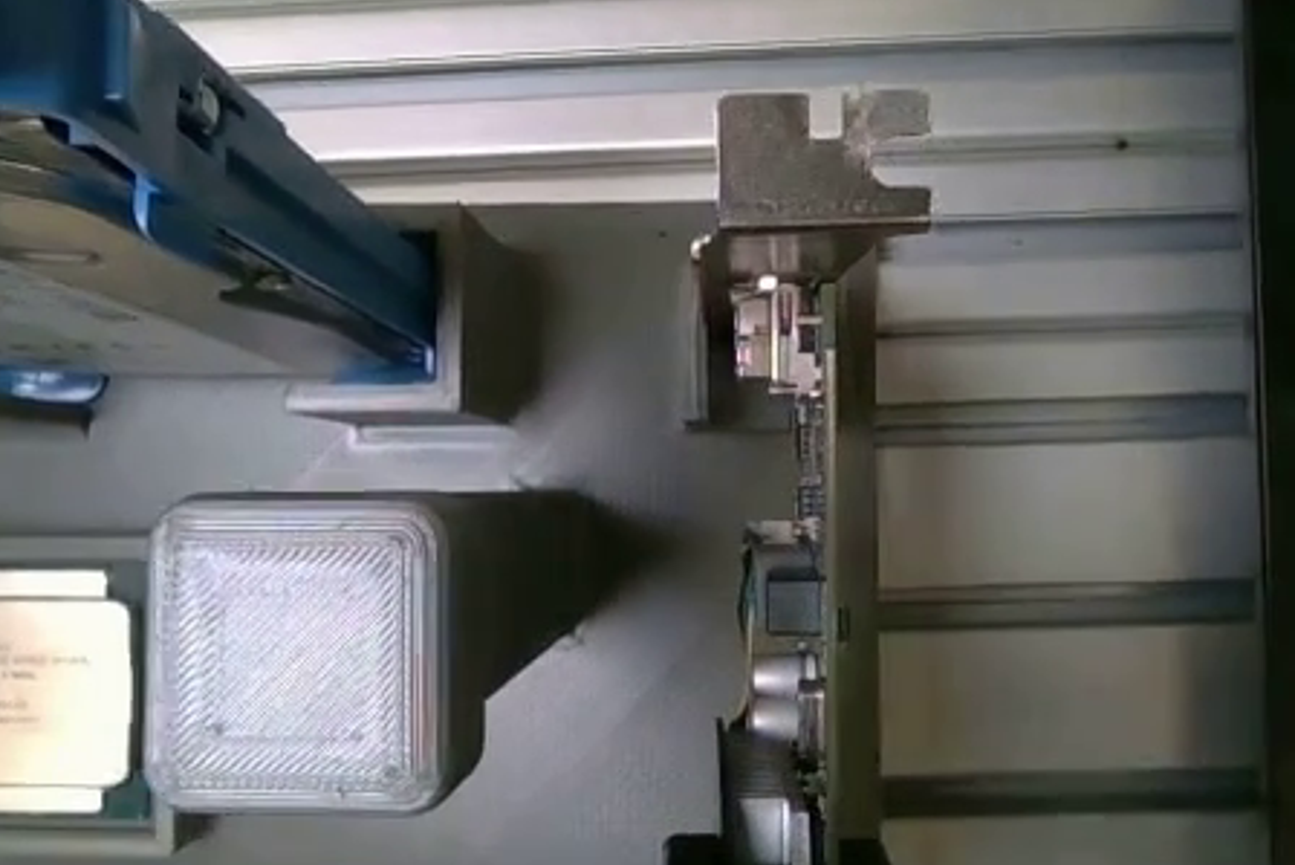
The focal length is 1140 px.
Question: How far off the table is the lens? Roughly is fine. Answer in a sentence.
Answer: It's 240 millimetres up.

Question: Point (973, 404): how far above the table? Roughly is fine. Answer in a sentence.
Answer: Its height is 0 millimetres.

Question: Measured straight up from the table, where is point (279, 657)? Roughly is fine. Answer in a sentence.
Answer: Its height is 145 millimetres.

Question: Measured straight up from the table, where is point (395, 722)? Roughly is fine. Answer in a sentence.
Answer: Its height is 145 millimetres.

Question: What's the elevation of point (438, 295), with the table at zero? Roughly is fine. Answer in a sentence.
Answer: Its height is 47 millimetres.

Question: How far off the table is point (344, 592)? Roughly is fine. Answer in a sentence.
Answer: Its height is 145 millimetres.

